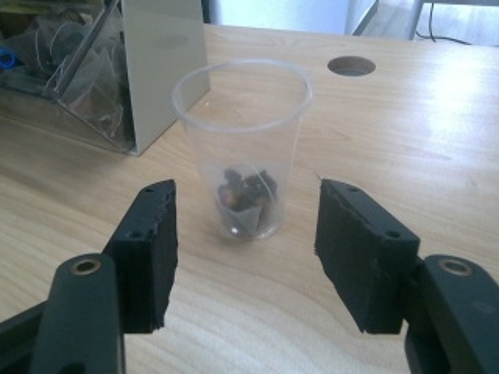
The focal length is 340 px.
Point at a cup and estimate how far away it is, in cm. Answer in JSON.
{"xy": [228, 128], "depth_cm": 14.7}
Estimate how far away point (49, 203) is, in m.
0.258
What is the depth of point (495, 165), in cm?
23.9
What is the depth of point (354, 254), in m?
0.084
